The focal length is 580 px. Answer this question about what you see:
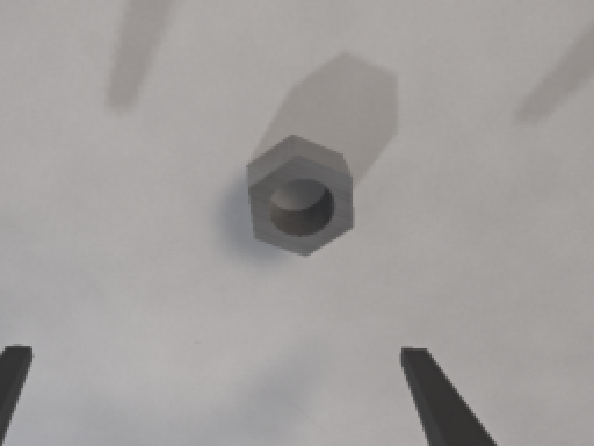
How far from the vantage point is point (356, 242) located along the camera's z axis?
17.0cm

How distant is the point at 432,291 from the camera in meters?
0.182

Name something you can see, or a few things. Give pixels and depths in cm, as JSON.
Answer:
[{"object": "nut", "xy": [302, 221], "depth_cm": 15.6}]

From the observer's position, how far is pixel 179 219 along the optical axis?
15.9 centimetres

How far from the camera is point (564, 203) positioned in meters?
0.170

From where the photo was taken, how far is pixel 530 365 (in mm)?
201

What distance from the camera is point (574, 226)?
174 mm

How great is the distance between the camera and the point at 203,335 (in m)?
0.182

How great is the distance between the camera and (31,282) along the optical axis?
165 mm
